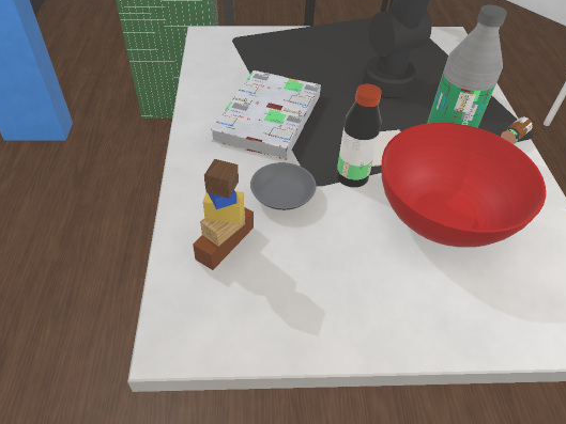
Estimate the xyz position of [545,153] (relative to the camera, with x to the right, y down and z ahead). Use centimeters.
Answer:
(114.6, -25.7, 215.7)

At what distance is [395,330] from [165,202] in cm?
33.9

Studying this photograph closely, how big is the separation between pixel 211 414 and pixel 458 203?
0.987 m

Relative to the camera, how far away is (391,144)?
0.636 m

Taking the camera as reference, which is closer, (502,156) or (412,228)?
(412,228)

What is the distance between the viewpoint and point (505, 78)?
2556 millimetres

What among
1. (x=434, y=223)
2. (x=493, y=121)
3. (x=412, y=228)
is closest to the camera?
(x=434, y=223)

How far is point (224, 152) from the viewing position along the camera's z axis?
730 millimetres

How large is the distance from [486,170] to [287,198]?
0.274 meters

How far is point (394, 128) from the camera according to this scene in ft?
2.564

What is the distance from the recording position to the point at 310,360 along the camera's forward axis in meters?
0.510

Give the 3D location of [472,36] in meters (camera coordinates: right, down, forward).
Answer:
(0.232, -0.215, 0.605)

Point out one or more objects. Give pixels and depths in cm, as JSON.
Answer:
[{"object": "bowl", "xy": [460, 184], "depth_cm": 68.4}, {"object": "bottle", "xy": [360, 137], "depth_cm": 62.2}, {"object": "block", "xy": [222, 178], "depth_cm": 50.6}, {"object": "book", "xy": [266, 114], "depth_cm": 75.8}]

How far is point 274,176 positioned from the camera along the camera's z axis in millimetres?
687

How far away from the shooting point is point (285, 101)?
78.3 centimetres

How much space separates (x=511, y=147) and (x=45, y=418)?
1.335 meters

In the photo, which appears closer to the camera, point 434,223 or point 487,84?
point 434,223

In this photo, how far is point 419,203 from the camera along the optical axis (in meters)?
0.666
